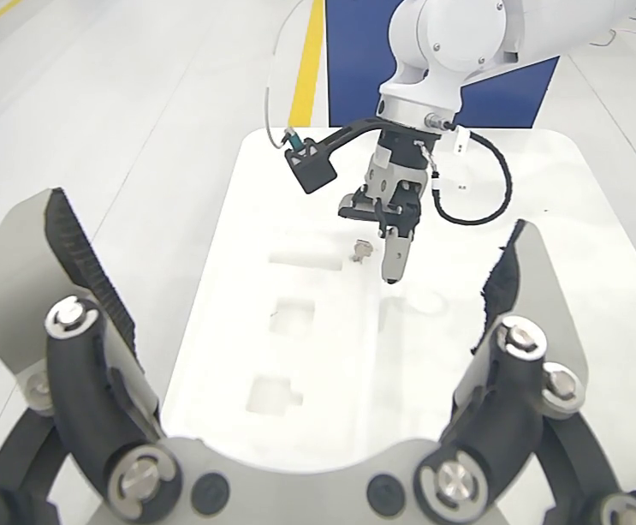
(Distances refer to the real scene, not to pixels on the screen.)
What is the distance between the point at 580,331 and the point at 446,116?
32.4cm

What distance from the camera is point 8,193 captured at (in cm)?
153.9

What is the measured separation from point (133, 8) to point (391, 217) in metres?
3.060

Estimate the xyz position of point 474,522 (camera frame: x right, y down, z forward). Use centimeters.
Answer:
(2.2, 3.7, 6.2)

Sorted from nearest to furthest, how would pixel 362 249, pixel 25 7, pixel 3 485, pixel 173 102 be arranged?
pixel 3 485 → pixel 362 249 → pixel 173 102 → pixel 25 7

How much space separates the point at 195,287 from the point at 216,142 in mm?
711

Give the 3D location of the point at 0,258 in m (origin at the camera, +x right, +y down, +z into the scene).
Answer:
(-0.069, -0.001, 0.085)

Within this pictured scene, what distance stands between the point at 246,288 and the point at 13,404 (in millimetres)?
954

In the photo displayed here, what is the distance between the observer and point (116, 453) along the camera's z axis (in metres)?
0.069

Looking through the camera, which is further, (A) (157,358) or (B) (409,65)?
(A) (157,358)

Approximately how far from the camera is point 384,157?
40.3cm

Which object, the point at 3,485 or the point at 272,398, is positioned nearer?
the point at 3,485

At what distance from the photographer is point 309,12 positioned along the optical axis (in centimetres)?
236.6

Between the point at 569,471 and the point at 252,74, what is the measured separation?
2.181 metres

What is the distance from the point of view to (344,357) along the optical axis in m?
0.463

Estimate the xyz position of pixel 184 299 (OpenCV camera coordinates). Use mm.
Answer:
(-405, 111, 1256)

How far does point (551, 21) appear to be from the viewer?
1.053ft

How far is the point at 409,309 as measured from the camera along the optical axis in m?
0.530

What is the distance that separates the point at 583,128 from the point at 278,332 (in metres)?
1.826

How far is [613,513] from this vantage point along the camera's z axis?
0.232 feet

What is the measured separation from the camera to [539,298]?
0.096m

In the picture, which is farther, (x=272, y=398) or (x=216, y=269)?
(x=216, y=269)

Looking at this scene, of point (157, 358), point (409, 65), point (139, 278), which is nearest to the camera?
point (409, 65)
